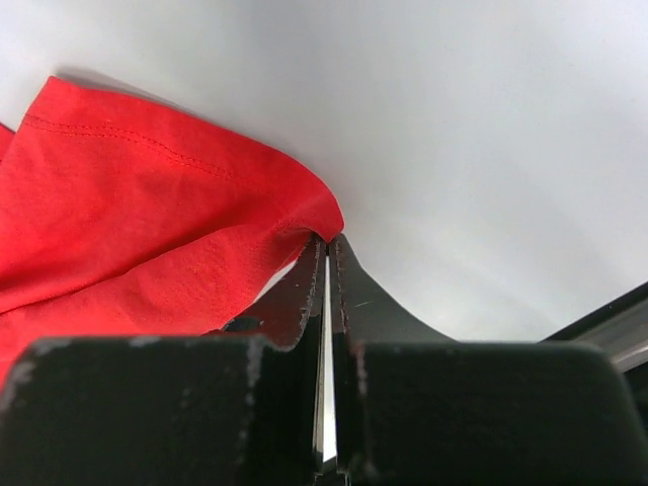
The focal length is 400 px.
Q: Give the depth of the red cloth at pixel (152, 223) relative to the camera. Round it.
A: That's 16cm.
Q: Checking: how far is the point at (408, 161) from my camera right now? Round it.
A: Maybe 15cm.
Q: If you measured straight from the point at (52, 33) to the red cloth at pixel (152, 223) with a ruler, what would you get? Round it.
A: Straight line: 8cm.
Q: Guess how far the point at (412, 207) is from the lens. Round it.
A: Roughly 16cm from the viewpoint.
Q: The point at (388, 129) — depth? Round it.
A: Estimated at 15cm.
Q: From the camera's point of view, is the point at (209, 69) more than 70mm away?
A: yep
